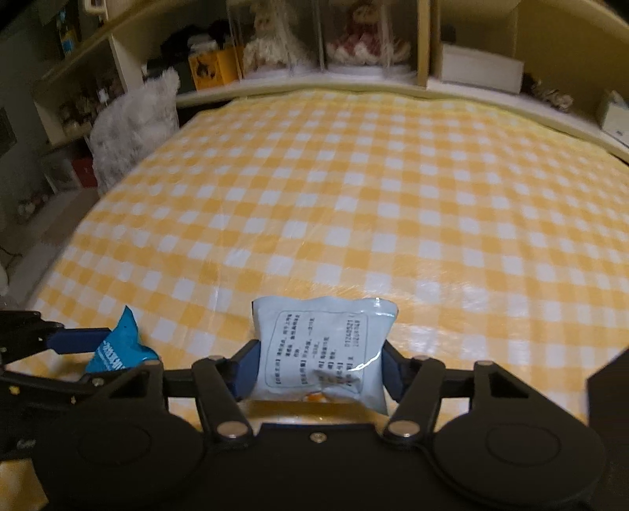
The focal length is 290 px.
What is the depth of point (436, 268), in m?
0.22
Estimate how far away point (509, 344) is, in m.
0.18
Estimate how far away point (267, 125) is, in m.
0.38
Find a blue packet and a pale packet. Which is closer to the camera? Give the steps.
Blue packet: at (118, 346), depth ≈ 16.1 cm
Pale packet: at (322, 354), depth ≈ 12.2 cm
Compare the depths: 12.2 < 16.1
Closer: pale packet
